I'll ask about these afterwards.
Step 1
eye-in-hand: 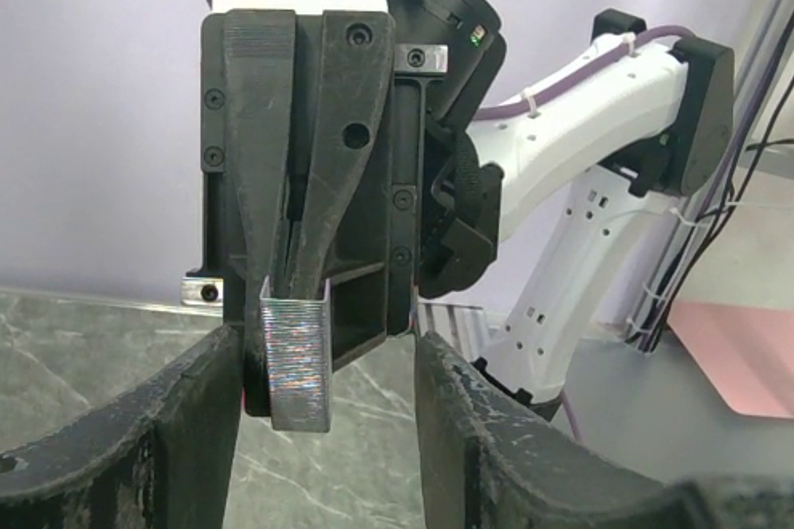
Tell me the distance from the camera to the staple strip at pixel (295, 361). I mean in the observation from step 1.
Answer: 5.8 inches
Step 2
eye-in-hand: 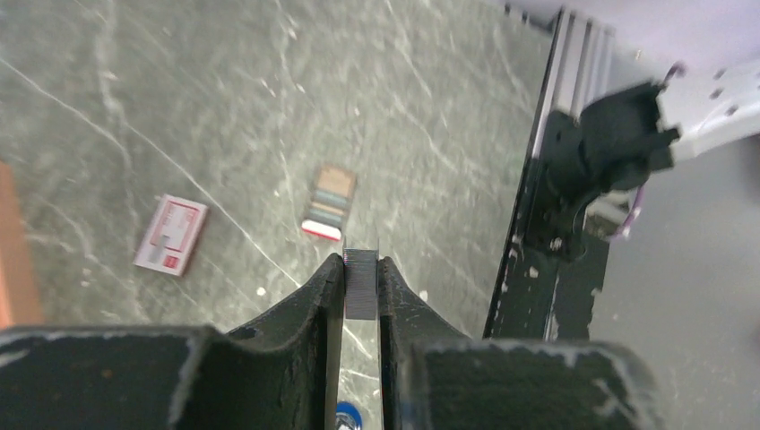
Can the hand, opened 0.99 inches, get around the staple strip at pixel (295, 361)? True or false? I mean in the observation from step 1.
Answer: true
